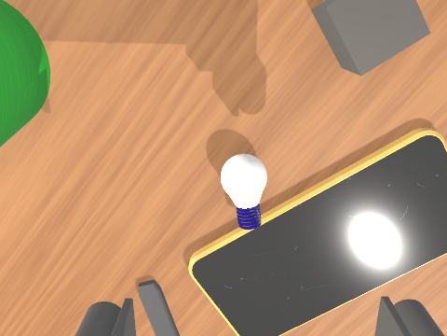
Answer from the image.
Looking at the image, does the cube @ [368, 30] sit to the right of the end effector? yes
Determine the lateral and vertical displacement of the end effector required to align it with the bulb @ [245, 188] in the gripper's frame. left 0.0in; up 0.8in
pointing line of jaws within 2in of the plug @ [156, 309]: no
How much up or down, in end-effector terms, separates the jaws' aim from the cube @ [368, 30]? up 3.5in
